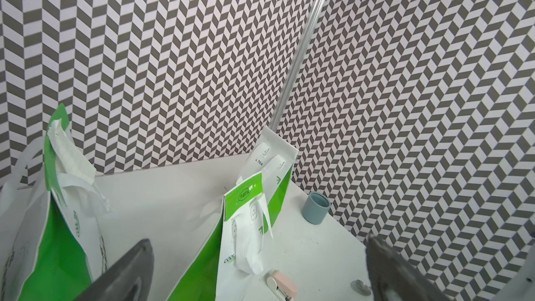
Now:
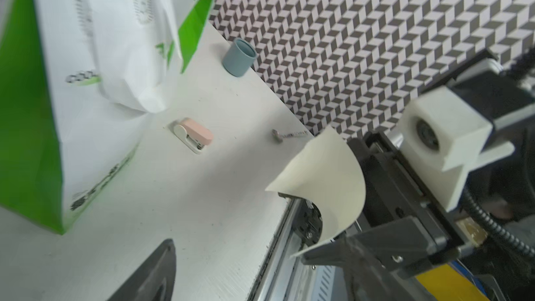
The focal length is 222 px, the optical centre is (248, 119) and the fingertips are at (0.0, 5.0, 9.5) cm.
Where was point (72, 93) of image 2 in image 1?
[224, 268]
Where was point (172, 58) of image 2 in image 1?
[266, 232]
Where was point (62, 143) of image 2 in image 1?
[216, 296]
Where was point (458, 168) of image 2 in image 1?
out of view
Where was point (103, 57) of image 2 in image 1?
[238, 247]
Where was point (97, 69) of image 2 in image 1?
[235, 253]
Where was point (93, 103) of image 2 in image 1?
[231, 271]
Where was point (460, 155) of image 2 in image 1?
out of view
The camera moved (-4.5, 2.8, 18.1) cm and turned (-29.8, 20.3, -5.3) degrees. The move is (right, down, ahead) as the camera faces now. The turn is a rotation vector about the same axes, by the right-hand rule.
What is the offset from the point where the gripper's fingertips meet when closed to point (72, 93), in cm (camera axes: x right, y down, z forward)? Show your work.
Match in image 1: (224, 268)
Lens distortion: small
With the camera's turn undone = (224, 268) rotated by (29.8, -20.3, 5.3) degrees = (140, 135)
Parallax in x = 140 − 72 = 68 px
Pixels from centre = 140 − 248 = -108 px
Depth = (focal length × move right − pixels from centre × move ahead) ÷ parallax = (222 × (-4.5) − (-108) × 18.1) ÷ 68 = (-999 − (-1954.8)) ÷ 68 = 955.8 ÷ 68 = 14.1 cm
Right of the camera ≈ -11.3 cm
Down from the camera ≈ -1.5 cm
From the fingertips = (right, down, depth) − fingertips = (-11.3, -1.5, 14.1) − (0.0, 5.0, 9.5) = (-11.3, -6.5, 4.6) cm
Between the fingers? no
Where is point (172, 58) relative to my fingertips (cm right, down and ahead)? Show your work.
Match in image 1: (266, 232)
Lens distortion: small, but non-square pixels can throw off triangulation
Depth by eye ≈ 23.2 cm
Right of the camera ≈ -8.1 cm
Down from the camera ≈ -6.0 cm
From the fingertips = (right, down, depth) − fingertips = (-8.1, -6.0, 23.2) − (0.0, 5.0, 9.5) = (-8.1, -11.0, 13.7) cm
Between the fingers? no
